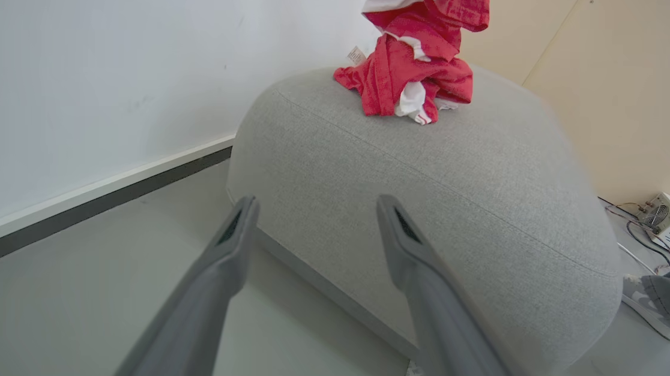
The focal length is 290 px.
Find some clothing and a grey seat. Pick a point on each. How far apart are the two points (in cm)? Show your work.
Clothing: pixel (406, 81), depth ≈ 37.2 cm
Grey seat: pixel (436, 180), depth ≈ 34.7 cm
Offset in the image plane ≈ 12.9 cm
Depth offset = 37.2 - 34.7 = 2.5 cm
Distance = √(offset in the image plane² + depth offset²) = √(12.9² + 2.5²) = 13.1 cm
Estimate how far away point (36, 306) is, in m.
0.396
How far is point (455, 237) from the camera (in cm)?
33.3
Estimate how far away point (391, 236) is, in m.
0.087
